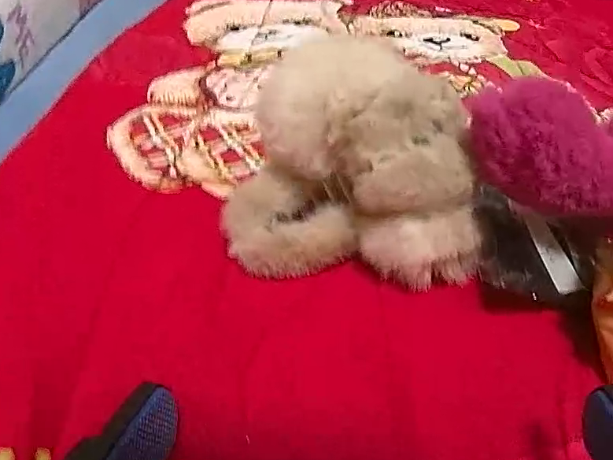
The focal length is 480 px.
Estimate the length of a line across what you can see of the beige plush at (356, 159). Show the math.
Real size ≈ 7.8 cm
Opposite edges: (349, 257), (367, 35)
Apparent size = √((367 - 349)² + (257 - 35)²) = 223 px
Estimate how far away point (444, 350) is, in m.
0.150
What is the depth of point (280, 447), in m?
0.122
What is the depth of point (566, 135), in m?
0.135
